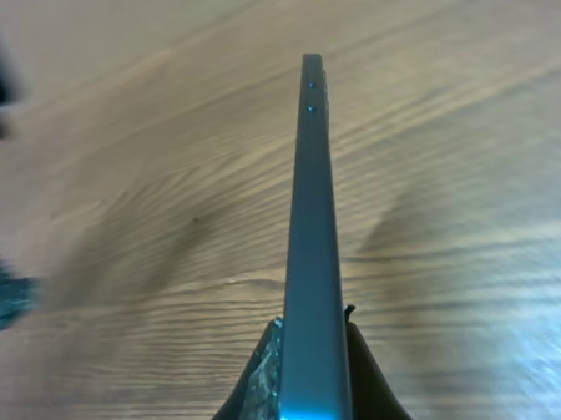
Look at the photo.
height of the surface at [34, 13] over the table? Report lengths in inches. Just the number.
4.6
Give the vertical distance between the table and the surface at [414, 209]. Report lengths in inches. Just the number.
0.0
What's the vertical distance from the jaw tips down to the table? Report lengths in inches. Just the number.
5.3
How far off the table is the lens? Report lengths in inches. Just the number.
8.8
